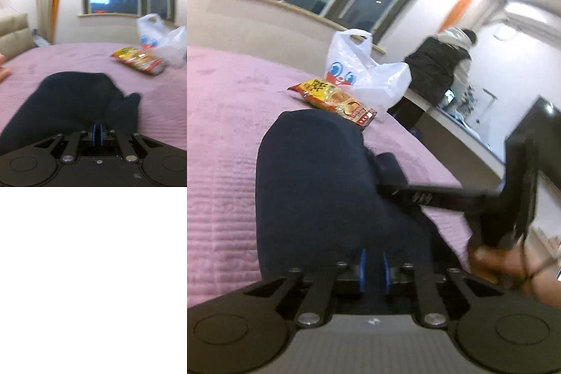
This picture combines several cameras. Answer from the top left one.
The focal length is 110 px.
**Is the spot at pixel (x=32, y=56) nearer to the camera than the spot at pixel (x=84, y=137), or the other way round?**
The spot at pixel (x=84, y=137).

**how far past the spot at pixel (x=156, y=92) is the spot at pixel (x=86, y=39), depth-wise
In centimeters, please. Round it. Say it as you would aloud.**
One hundred twenty-seven centimetres.

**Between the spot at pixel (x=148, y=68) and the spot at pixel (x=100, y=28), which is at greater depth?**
The spot at pixel (x=100, y=28).

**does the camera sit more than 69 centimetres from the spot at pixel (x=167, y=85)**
No.

